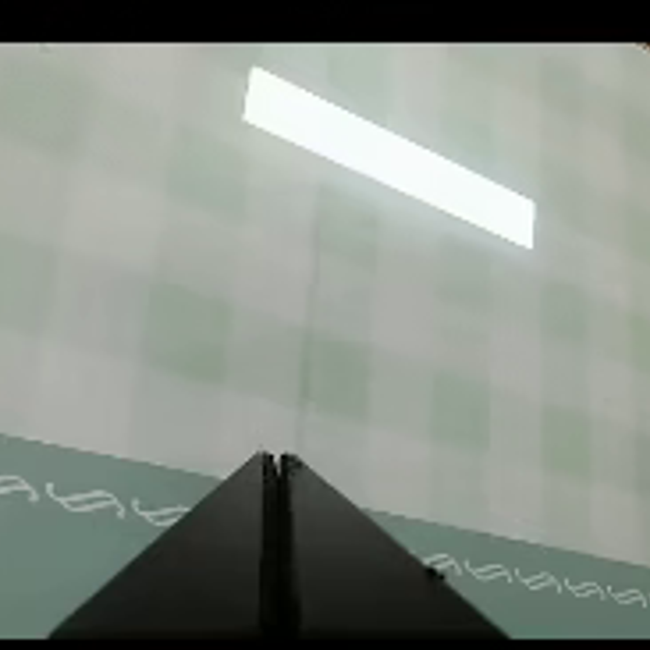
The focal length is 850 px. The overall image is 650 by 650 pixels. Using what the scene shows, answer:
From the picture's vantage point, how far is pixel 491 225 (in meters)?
0.49

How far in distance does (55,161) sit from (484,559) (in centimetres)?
27.7

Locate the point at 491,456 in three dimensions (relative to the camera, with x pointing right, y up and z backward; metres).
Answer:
(0.087, -0.069, -0.447)

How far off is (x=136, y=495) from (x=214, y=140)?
17.0cm

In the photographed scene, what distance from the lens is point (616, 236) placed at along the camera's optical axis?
56.1cm

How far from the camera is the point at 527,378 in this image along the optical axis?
1.571ft

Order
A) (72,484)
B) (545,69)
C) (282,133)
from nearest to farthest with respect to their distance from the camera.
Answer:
(72,484)
(282,133)
(545,69)

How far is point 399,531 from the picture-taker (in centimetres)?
40.2

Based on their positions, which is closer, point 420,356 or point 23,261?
point 23,261

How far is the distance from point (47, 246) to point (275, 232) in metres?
0.11

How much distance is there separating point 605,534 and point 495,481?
0.281 feet

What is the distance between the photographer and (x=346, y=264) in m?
0.43

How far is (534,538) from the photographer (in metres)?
0.45

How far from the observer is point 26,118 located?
351mm

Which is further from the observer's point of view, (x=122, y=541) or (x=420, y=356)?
(x=420, y=356)

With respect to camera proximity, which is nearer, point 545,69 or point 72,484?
point 72,484

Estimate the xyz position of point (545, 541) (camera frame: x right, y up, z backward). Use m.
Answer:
(0.117, -0.115, -0.453)

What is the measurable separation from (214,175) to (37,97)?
0.08 meters

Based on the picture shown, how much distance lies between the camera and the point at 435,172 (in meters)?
0.48

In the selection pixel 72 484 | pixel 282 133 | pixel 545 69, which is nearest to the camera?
pixel 72 484

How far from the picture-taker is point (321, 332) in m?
0.41

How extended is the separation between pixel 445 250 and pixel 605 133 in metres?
0.19

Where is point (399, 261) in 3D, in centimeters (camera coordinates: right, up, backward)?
(3.9, 3.3, -44.8)
